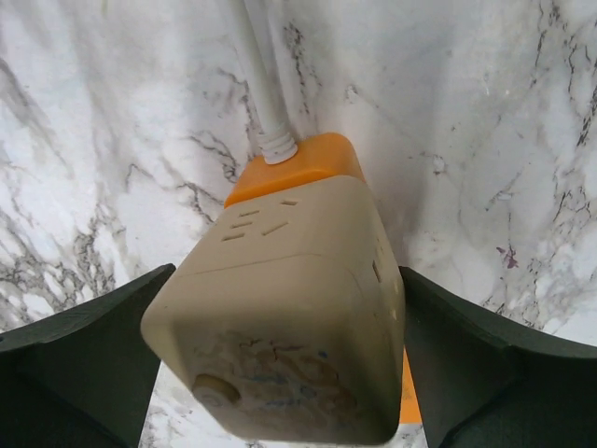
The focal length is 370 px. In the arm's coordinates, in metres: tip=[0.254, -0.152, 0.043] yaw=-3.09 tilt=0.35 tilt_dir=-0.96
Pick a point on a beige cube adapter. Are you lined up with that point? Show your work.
Beige cube adapter: at (276, 321)
Spot straight below the gripper: (285, 274)
Gap right in the image ≈ 0.014 m (measured parallel to the ground, though from here the point appears left of the landing spot)
Gap up in the image ≈ 0.040 m (measured parallel to the ground, though from here the point appears below the landing spot)
Image right, in the arm's axes = (cos(yaw), sin(yaw)) = (cos(-3.09), sin(-3.09)) = (-0.999, -0.052)
Image up, in the arm's axes = (-sin(yaw), cos(yaw)) = (0.052, -0.999)
Move = gap right · image right + gap up · image up = 0.014 · (-0.999, -0.052) + 0.040 · (0.052, -0.999) = (-0.012, -0.041) m
Goal = tip + move = (0.254, -0.152) + (-0.012, -0.041) = (0.242, -0.193) m
Distance to move = √((-0.012)² + (-0.041)²) = 0.043 m
Lined up (within 0.02 m)? 0.043 ≥ 0.02, so no
